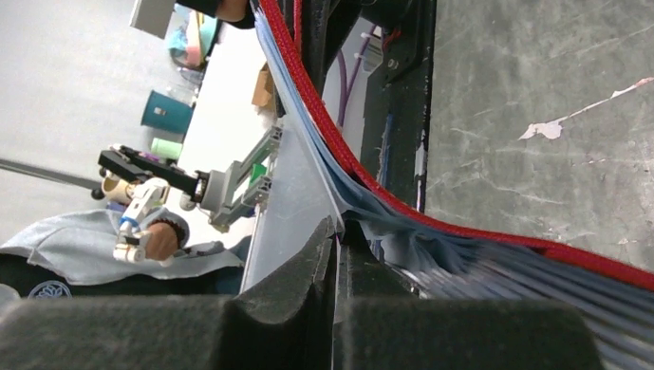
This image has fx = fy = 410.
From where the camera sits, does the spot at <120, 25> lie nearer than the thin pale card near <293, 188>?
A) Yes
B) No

B

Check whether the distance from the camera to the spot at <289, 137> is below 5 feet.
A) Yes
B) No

A

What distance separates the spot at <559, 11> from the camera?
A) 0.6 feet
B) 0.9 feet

B

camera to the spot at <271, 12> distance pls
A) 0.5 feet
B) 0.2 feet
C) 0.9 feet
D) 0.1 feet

A

